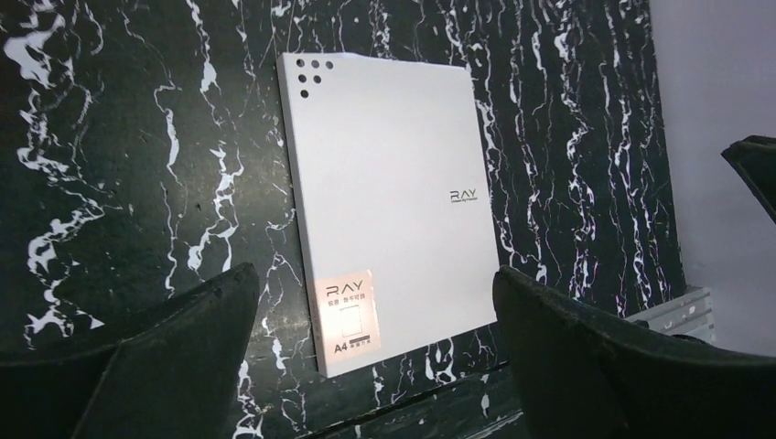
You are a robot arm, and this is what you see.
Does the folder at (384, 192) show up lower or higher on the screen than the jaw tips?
higher

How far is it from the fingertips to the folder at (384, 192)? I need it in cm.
27.8 cm

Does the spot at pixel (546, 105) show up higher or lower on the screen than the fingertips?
higher

